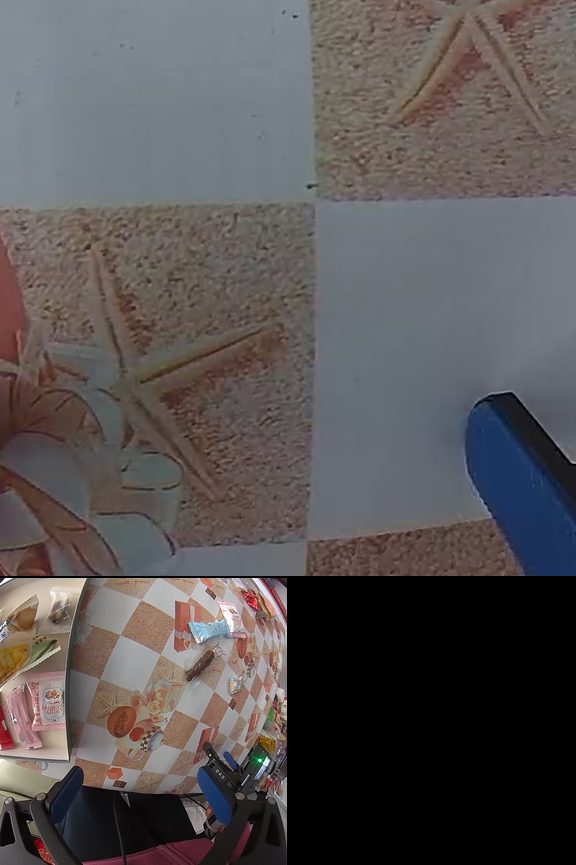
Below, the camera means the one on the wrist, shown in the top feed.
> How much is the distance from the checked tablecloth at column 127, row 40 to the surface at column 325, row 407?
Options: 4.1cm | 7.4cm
7.4cm
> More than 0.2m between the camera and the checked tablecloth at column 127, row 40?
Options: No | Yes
No
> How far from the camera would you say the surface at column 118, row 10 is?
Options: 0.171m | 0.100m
0.100m
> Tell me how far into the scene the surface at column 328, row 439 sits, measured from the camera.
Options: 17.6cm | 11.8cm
11.8cm
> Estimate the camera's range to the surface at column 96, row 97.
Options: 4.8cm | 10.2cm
10.2cm
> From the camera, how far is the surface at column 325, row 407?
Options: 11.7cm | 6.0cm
11.7cm
